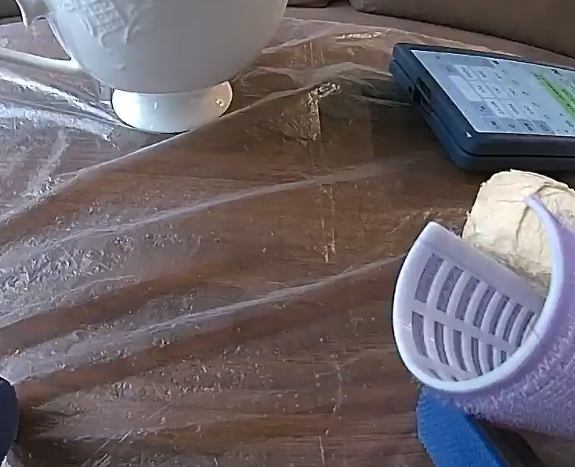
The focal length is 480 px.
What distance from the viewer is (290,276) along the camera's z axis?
150 millimetres

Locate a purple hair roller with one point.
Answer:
[534, 338]

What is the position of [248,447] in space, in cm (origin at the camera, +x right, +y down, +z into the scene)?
(-0.9, 5.5, 11.6)

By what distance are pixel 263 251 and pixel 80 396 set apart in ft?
0.236

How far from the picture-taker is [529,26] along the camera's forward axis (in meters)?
1.100

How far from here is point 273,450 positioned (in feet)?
0.382

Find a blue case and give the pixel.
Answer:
[534, 119]

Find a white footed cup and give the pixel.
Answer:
[158,1]

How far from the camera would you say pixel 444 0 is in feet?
3.483

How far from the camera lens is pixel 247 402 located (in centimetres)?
12.4

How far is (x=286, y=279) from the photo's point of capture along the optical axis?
149 millimetres

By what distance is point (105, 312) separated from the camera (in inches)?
5.30

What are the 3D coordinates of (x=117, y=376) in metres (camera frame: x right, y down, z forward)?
(-0.046, 0.040, 0.123)

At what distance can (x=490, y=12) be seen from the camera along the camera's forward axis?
42.47 inches
